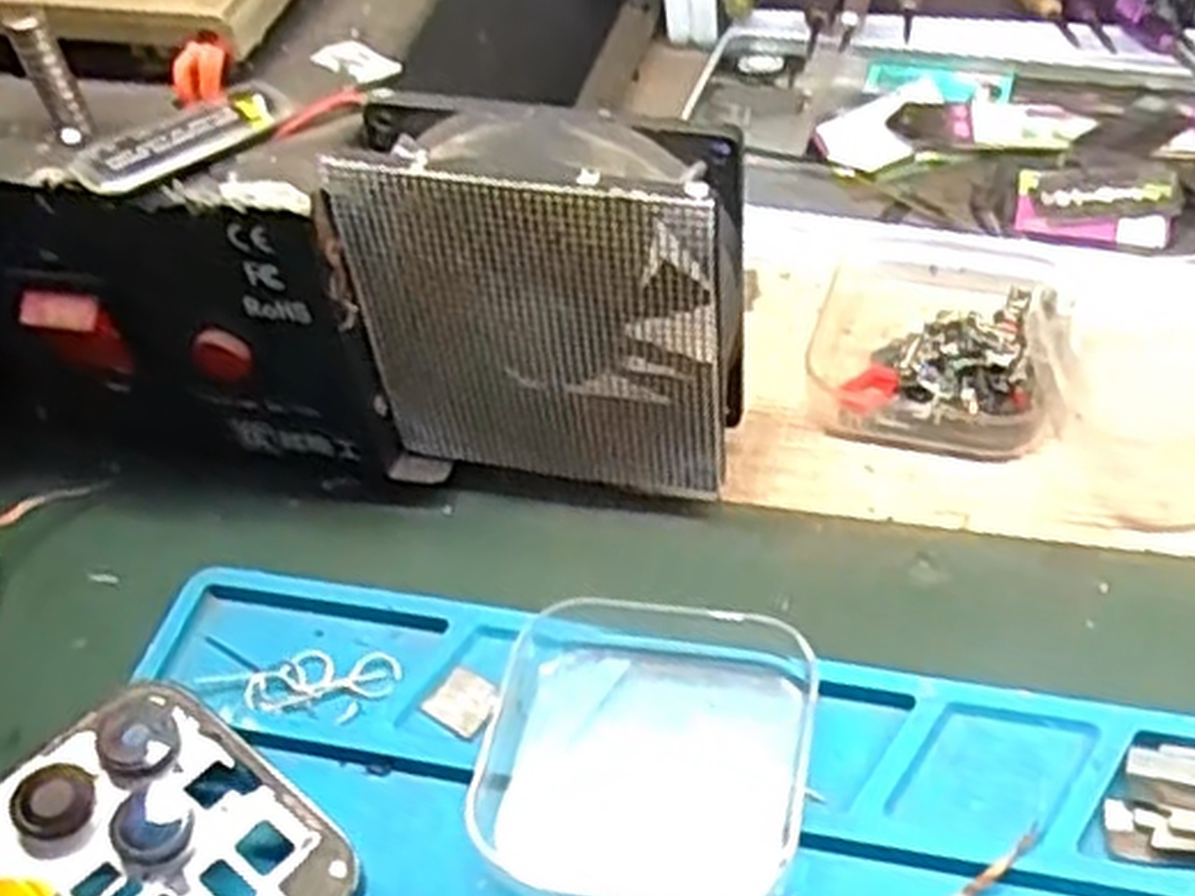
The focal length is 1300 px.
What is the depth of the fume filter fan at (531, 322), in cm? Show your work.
Endpoints: (322, 192), (743, 192)
True size ≈ 9.3 cm
Size in pixels = 743 − 322 = 421 px
Depth = focal length × true size / size in pixels = 1300 × 9.3 / 421 = 28.7 cm
